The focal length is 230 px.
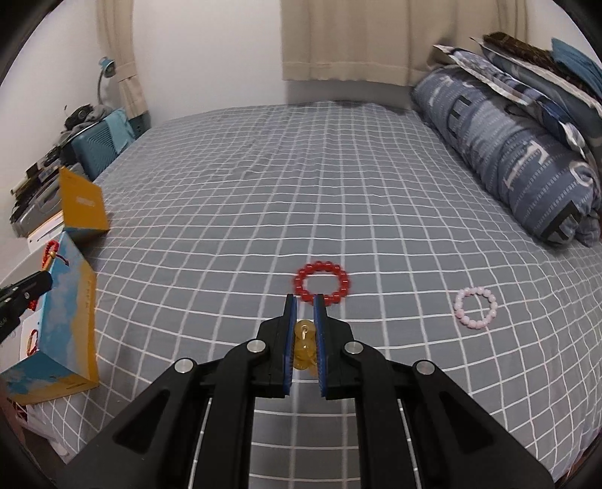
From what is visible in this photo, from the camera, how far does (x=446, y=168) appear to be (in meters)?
0.584

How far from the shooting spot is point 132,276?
313mm

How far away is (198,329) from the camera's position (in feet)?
0.827

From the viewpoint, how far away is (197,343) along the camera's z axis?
239 mm

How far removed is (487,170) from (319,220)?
48.9 centimetres

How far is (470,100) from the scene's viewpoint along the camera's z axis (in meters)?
0.478

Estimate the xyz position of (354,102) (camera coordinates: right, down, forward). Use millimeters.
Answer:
(212, -648, 900)

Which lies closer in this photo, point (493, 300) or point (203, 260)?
point (493, 300)

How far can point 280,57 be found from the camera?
0.789 meters

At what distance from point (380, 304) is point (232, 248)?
243 mm

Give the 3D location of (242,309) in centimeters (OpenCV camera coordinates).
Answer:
(-8.3, 8.1, 27.7)

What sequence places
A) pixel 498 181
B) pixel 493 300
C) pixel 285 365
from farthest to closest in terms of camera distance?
pixel 498 181
pixel 493 300
pixel 285 365

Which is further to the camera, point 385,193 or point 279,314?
point 385,193

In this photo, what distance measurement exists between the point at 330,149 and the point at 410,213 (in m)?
0.365

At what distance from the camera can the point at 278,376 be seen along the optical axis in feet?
0.208

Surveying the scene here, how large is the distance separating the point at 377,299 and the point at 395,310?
0.091 ft

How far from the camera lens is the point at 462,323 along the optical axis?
0.784 ft

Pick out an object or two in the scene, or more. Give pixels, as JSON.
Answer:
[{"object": "red bead ring", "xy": [322, 283]}, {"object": "small yellow see-through charm", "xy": [304, 348]}]
